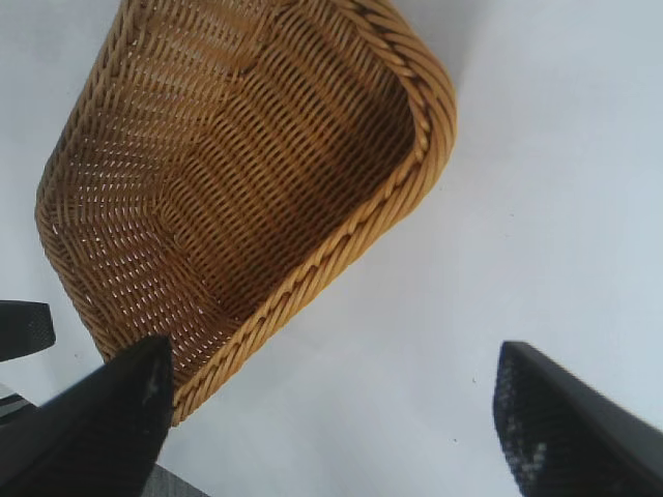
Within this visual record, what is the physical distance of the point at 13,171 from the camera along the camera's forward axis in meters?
0.492

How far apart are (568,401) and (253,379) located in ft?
0.974

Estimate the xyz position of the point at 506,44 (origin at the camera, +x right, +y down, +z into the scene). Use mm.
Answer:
(79, -90, 249)

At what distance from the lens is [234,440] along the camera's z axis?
387 millimetres

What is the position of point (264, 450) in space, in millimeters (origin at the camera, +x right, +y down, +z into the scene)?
(-49, 149, 371)

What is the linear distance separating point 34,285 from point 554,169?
467 millimetres

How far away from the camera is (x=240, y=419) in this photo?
14.84 inches

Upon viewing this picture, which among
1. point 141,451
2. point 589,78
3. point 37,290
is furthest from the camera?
point 37,290

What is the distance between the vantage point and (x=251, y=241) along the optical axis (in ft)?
1.111

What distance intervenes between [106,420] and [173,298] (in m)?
0.267

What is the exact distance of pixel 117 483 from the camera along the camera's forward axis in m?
0.095

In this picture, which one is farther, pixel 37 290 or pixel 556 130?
pixel 37 290

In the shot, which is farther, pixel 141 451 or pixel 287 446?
pixel 287 446

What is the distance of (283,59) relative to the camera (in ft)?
1.009

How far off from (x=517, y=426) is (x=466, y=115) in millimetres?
185

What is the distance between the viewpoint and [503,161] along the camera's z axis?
25.7cm

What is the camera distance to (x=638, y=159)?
227mm

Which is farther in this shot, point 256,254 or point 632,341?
point 256,254

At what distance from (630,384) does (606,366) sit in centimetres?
1.2

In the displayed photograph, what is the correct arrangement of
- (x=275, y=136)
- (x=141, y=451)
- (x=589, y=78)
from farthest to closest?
(x=275, y=136)
(x=589, y=78)
(x=141, y=451)

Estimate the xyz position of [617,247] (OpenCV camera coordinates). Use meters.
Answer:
(0.124, 0.005, 0.235)

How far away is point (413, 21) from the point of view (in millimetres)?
270

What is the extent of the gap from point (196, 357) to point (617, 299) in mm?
231
